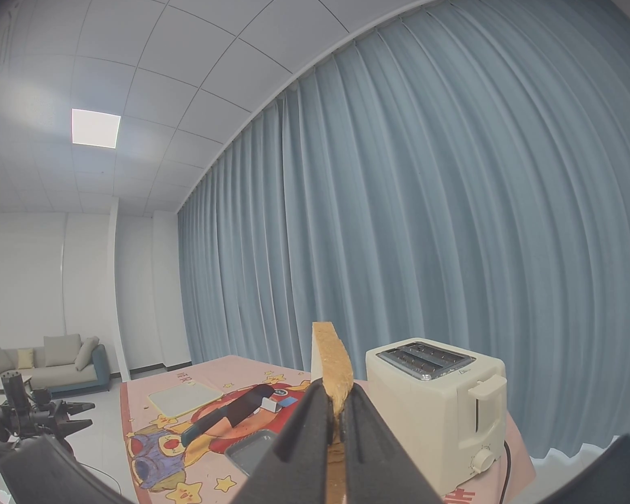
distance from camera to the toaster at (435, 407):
16.4 cm
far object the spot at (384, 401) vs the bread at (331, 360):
the spot at (384, 401)
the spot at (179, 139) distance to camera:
209.8 cm
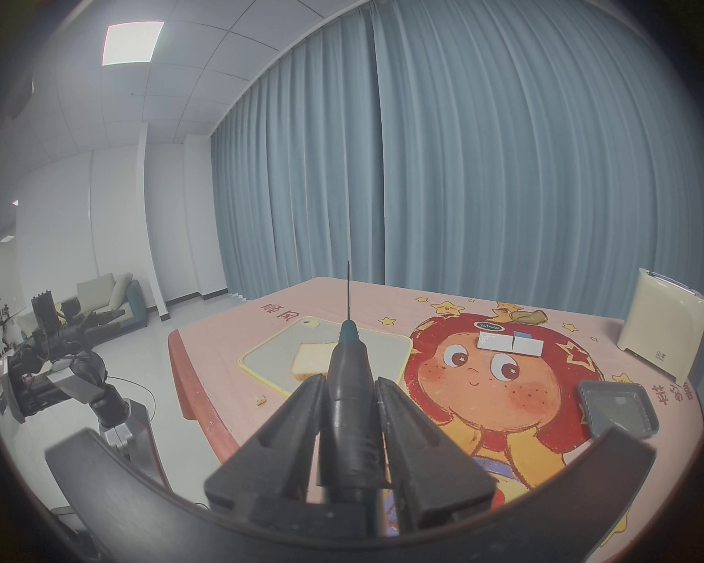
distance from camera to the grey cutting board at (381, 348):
31.4 cm
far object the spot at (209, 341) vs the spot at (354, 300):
the spot at (354, 300)
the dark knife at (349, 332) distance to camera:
10.3 cm
